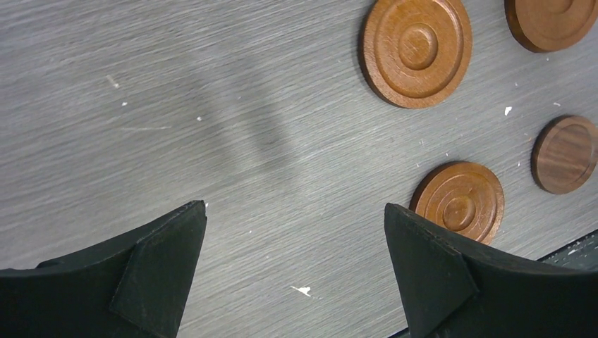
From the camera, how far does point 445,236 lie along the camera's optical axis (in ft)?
0.32

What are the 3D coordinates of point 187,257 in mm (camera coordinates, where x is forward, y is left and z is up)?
(125, 46, -36)

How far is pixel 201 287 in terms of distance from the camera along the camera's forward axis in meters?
0.28

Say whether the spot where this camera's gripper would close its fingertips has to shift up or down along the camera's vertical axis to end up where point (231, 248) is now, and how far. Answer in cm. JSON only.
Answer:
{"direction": "down", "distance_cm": 5.3}

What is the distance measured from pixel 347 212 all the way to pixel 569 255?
310 mm

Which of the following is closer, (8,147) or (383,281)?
(8,147)

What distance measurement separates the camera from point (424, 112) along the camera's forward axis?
29.4 cm

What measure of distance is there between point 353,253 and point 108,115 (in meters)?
0.25

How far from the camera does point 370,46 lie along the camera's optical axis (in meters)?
0.26

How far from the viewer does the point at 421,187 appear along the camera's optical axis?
0.995ft

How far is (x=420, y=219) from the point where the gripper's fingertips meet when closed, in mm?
59

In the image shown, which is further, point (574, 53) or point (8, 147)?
point (574, 53)

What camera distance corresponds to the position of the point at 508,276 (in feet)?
0.20

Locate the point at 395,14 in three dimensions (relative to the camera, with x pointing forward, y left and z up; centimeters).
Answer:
(25.9, -8.3, 13.4)

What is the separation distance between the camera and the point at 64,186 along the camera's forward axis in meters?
0.23

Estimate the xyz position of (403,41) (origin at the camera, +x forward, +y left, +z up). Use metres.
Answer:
(0.270, -0.094, 0.115)

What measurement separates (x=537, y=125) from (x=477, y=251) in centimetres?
33.0

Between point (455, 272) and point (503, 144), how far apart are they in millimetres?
305

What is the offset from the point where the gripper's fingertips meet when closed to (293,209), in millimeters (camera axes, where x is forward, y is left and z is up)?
(132, 3, -18)

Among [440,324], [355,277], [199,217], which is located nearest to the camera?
[440,324]

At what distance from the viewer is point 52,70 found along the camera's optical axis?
0.22 m

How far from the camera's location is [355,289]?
0.31m

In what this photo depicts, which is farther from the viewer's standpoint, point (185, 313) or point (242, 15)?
point (185, 313)

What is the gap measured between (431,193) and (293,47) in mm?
192

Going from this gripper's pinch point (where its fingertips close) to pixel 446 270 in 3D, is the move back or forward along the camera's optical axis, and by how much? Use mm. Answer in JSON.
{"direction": "back", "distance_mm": 63}

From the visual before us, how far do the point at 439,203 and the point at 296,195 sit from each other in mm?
148

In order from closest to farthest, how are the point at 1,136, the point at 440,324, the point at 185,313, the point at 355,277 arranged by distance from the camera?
the point at 440,324 → the point at 1,136 → the point at 185,313 → the point at 355,277
